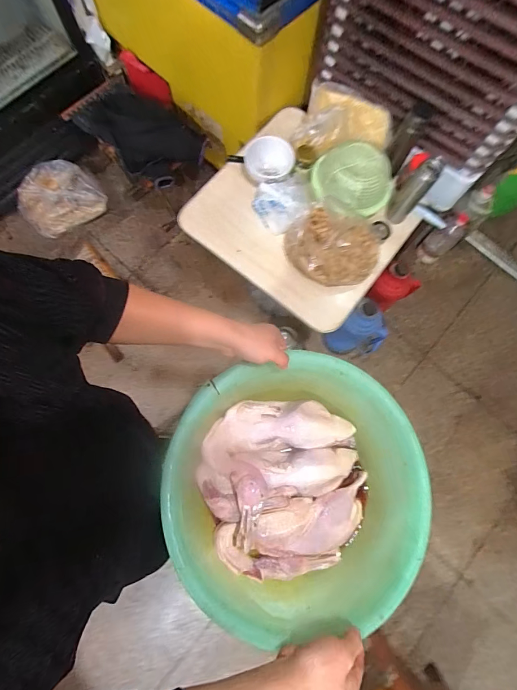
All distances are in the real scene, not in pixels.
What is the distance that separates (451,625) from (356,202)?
1539mm

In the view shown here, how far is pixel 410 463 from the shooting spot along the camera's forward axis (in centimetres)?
58.1

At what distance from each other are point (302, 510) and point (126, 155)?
1396mm

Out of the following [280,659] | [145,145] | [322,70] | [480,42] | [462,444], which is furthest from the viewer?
[462,444]

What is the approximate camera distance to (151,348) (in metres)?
1.483

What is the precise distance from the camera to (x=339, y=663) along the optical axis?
394 millimetres

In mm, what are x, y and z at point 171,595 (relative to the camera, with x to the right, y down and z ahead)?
(-322, 932, 1264)

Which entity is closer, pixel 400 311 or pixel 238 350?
pixel 238 350

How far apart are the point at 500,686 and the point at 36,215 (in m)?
2.683

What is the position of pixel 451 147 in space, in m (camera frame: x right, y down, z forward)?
(0.571, -0.586, 1.009)

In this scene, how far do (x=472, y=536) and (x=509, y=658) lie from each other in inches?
17.73

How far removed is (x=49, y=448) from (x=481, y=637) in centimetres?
186.5

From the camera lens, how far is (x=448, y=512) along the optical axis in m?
1.381

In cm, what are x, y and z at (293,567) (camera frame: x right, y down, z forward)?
(5.8, 37.1, 56.8)

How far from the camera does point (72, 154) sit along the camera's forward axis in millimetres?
1590

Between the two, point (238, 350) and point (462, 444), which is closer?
point (238, 350)

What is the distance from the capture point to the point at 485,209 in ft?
4.601

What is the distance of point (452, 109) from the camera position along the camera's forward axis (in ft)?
3.065

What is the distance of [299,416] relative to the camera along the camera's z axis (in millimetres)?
619

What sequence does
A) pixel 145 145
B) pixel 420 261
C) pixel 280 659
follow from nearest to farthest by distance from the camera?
pixel 280 659
pixel 145 145
pixel 420 261

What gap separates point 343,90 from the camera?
107.0 cm

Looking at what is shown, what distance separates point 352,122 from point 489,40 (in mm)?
357
